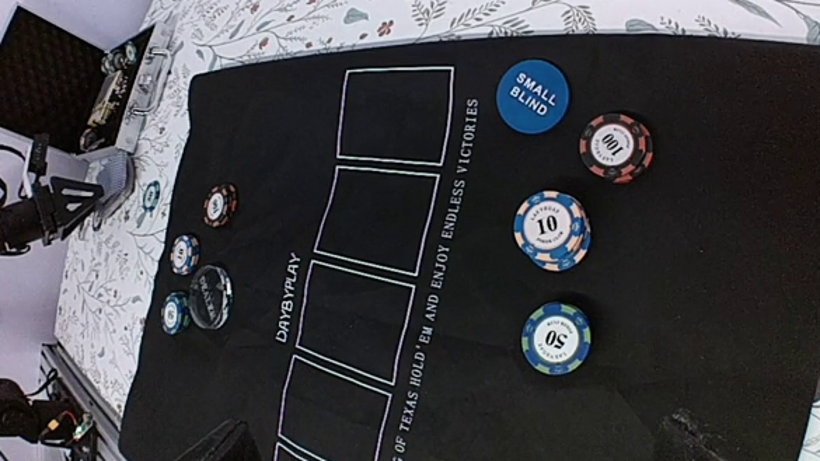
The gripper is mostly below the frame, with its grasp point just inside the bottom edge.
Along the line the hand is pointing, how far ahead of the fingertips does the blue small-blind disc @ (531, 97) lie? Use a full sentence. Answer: Only counting the approach direction, the blue small-blind disc @ (531, 97) is forward of the fingertip plane by 23.8cm.
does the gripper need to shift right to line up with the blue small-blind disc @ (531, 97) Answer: Yes.
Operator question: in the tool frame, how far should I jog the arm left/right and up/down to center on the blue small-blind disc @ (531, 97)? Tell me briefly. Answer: Move the gripper 5.1cm right and 2.2cm up.
